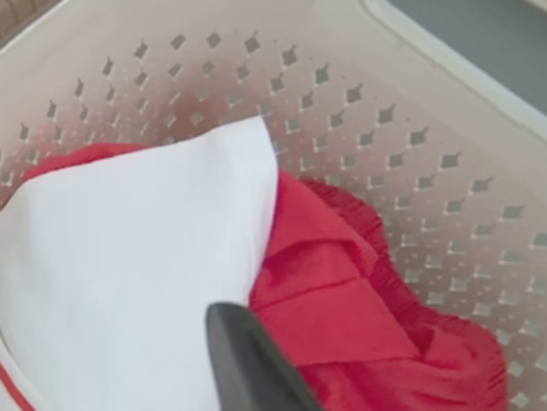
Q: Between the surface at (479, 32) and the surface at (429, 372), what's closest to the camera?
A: the surface at (429, 372)
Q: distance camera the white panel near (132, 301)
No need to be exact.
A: 198mm
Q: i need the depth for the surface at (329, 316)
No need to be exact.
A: 213mm
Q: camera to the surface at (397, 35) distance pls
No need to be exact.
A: 215mm
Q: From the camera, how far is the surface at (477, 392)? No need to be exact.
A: 230mm
